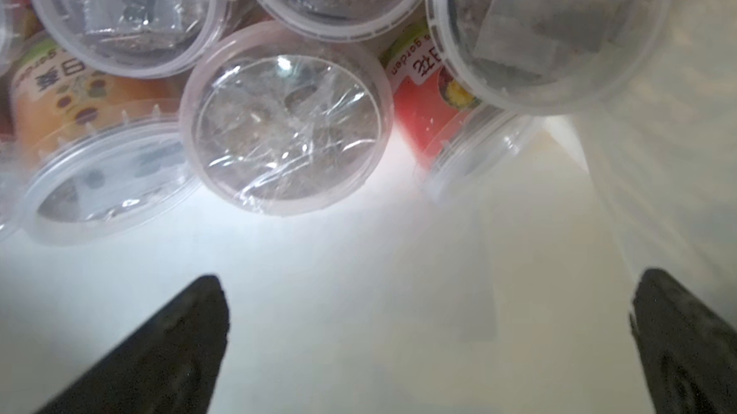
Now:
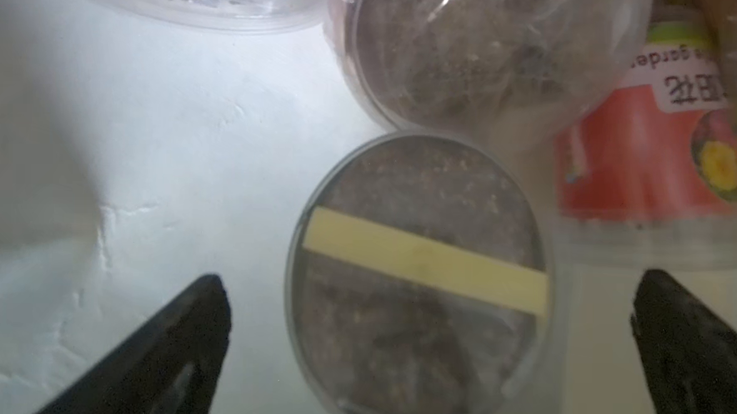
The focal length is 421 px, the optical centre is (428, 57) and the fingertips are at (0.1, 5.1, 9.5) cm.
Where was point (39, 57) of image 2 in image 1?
[49, 319]
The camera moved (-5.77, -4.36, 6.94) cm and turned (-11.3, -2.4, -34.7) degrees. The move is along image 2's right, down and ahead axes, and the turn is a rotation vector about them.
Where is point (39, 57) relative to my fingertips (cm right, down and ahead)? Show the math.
In image 1: (49, 319)
Lens distortion: small, but non-square pixels can throw off triangulation
Depth by eye ≈ 14.6 cm
Right of the camera = (x − centre x) × depth ÷ focal length = (39 − 428) × 14.6 ÷ 421 = -13.5 cm
Down from the camera = (y − centre y) × depth ÷ focal length = (57 − 57) × 14.6 ÷ 421 = 0.0 cm
From the fingertips = (right, down, depth) − fingertips = (-13.5, 0.0, 14.6) − (0.1, 5.1, 9.5) = (-13.6, -5.1, 5.1) cm
Would closing now pinch that exact spot? no
